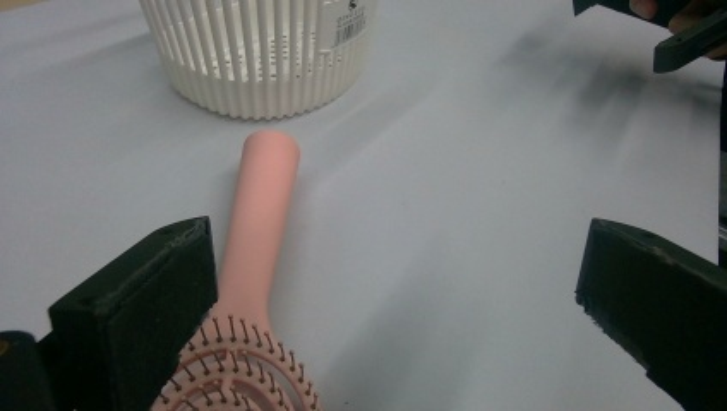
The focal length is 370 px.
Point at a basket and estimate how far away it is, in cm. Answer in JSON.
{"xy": [263, 57], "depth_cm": 20.2}
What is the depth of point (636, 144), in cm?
29.1
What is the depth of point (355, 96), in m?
0.274
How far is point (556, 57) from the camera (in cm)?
36.0
